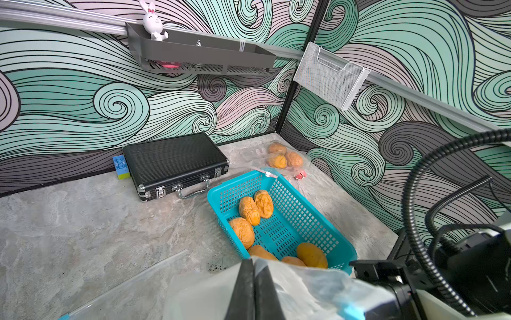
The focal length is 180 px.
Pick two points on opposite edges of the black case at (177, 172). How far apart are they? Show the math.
Physical span ≈ 22.5 cm
Opposite edges: (172, 137), (182, 198)
Span in the image = √((182 - 172)² + (198 - 137)²) = 62 px
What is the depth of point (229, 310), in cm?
6.4
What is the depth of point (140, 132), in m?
0.609
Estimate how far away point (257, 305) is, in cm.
6.7
